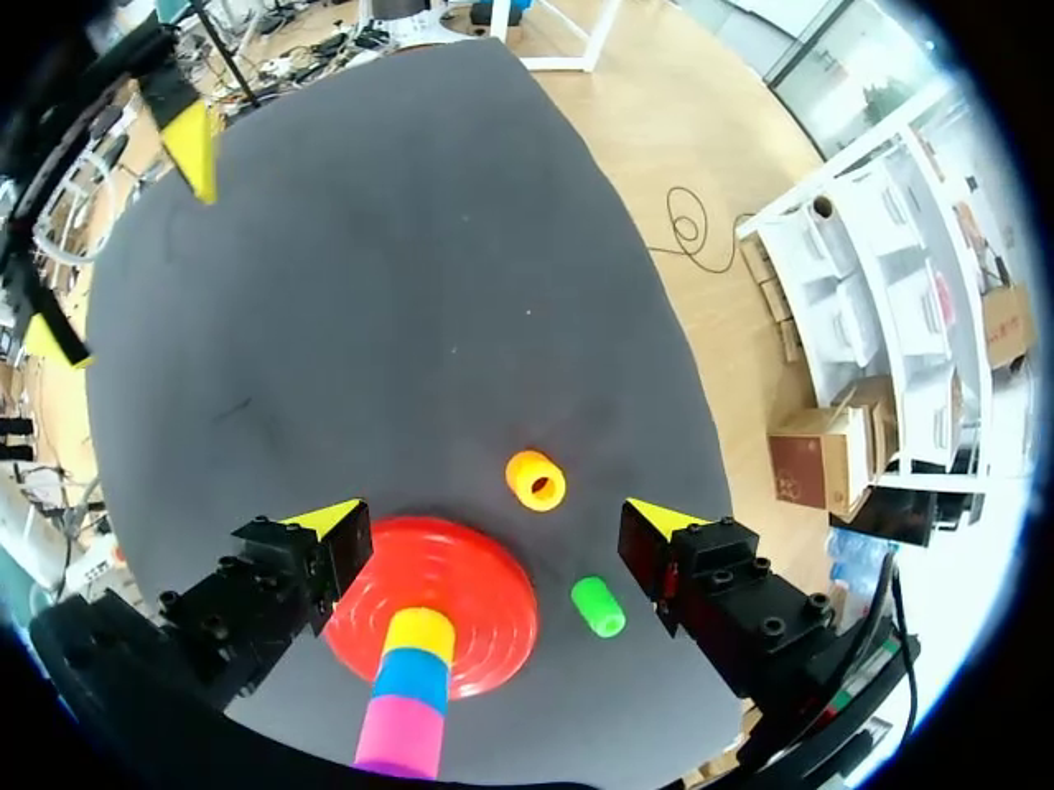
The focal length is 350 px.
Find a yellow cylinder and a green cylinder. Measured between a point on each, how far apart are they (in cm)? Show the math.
Yellow cylinder: at (536, 481), depth ≈ 20.8 cm
Green cylinder: at (598, 608), depth ≈ 20.1 cm
Gap in the image plane ≈ 10.7 cm
Depth gap = 20.8 − 20.1 = 0.7 cm
Distance = √(gap in the image plane² + depth gap²) = √(10.7² + 0.7²) = 10.7 cm
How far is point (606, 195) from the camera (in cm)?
26.0
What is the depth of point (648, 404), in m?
0.250
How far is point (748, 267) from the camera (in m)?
1.136
